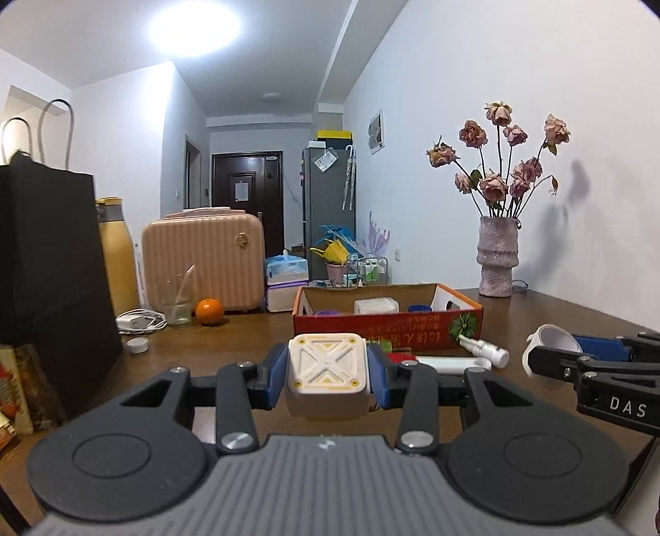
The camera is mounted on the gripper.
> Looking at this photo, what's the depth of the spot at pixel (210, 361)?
About 46.4 centimetres from the camera.
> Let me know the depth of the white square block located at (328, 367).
That's 13.6 centimetres.
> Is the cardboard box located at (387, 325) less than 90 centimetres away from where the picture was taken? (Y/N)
Y.
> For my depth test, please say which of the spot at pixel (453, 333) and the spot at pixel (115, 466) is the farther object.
the spot at pixel (453, 333)
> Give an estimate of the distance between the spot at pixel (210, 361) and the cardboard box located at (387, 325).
My estimate is 29.4 centimetres.
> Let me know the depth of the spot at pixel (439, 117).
Around 143.4 centimetres.
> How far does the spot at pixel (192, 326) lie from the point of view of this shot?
About 62.9 centimetres from the camera.
